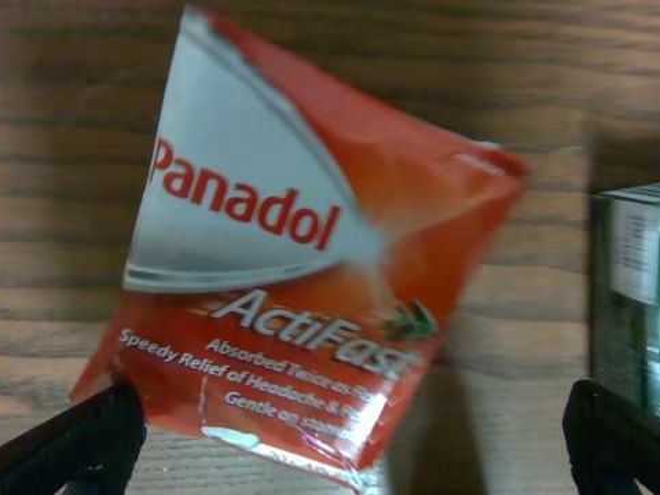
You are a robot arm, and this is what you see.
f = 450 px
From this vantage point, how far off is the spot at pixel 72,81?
10.9 cm

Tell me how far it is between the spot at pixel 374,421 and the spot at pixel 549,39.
10.5 cm

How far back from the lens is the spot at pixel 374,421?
9.7 cm

